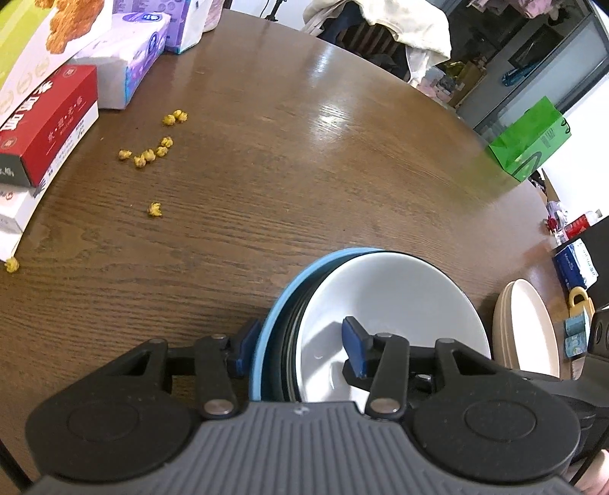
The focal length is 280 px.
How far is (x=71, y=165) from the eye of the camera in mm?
174

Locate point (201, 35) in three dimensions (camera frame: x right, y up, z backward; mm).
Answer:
(-152, 325, -312)

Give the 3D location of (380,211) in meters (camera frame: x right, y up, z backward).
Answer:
(0.085, 0.046, -0.304)

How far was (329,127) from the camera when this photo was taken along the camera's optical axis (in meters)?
0.339

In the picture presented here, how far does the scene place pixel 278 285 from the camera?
21.4 cm

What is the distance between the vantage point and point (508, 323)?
26.7cm

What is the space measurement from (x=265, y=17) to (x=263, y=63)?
1.392 metres

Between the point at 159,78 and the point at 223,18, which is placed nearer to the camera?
the point at 159,78

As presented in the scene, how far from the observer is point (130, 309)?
0.159 metres

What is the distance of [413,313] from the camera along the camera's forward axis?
7.17 inches

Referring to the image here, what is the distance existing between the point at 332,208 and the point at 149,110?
0.214 meters

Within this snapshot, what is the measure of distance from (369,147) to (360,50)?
1.175 metres

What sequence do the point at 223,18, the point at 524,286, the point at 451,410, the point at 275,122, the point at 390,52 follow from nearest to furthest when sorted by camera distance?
the point at 451,410 < the point at 275,122 < the point at 524,286 < the point at 223,18 < the point at 390,52

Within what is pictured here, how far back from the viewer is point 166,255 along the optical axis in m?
0.185

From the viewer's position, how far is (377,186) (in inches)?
12.66

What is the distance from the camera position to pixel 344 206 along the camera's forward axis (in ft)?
0.926

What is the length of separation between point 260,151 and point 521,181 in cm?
95.4

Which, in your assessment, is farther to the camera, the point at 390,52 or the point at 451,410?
the point at 390,52

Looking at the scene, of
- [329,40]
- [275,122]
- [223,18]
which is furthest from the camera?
[329,40]

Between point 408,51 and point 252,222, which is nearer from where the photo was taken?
point 252,222

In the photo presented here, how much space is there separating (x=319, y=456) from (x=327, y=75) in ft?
1.681

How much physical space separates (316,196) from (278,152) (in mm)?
61

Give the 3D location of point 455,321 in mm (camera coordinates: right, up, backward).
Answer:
(101, -45, -166)
